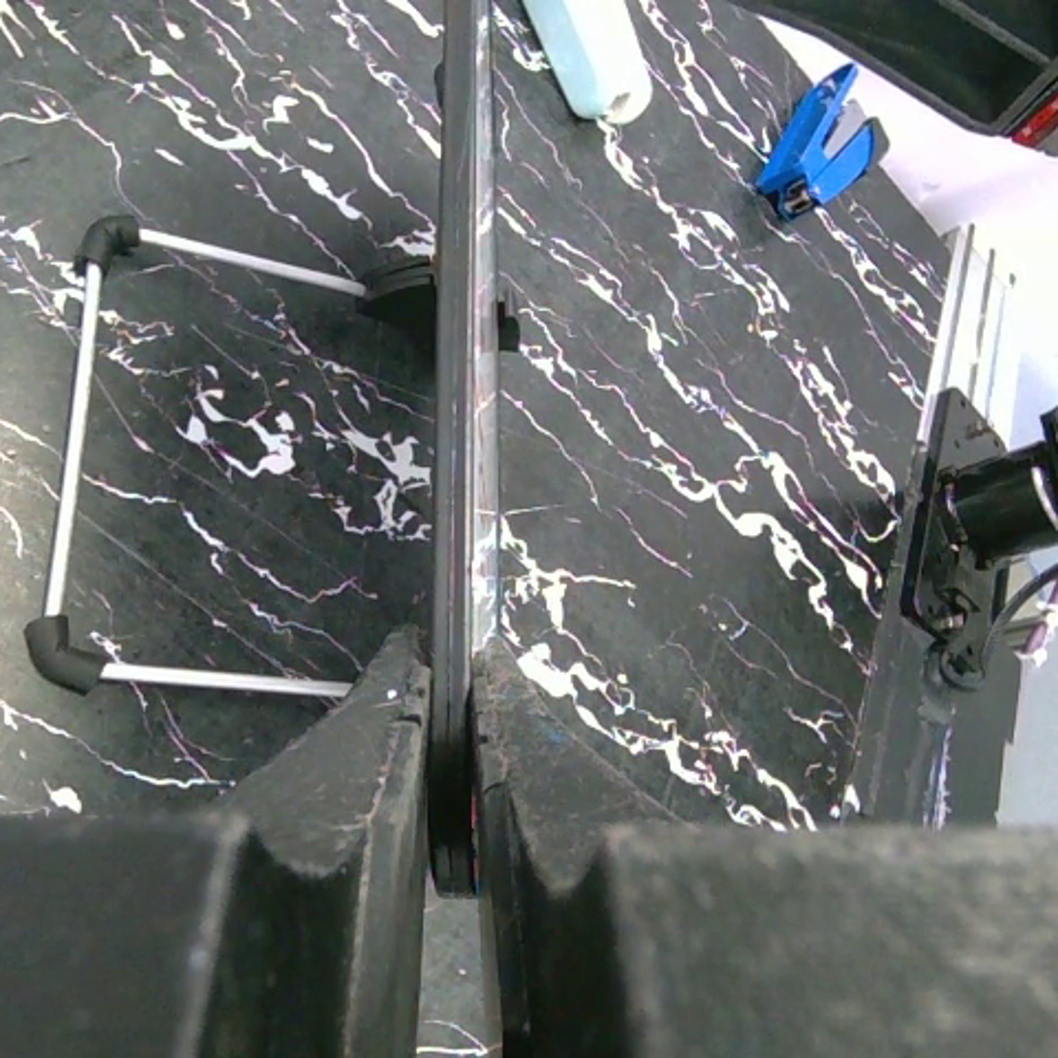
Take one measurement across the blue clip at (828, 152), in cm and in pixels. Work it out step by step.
Real size ≈ 6.0 cm
Edge pixels: (792, 113), (854, 181)
Size in the image = sqrt((854 - 792)^2 + (181 - 113)^2) = 92 px
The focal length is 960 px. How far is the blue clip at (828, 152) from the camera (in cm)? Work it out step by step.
Depth = focal length * real size / size in the image = 960 * 6.0 / 92 = 62.6 cm
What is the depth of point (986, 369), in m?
0.697
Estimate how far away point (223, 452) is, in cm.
32.4
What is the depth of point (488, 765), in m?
0.090
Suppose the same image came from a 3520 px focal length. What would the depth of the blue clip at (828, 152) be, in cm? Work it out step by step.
Depth = focal length * real size / size in the image = 3520 * 6.0 / 92 = 229.6 cm
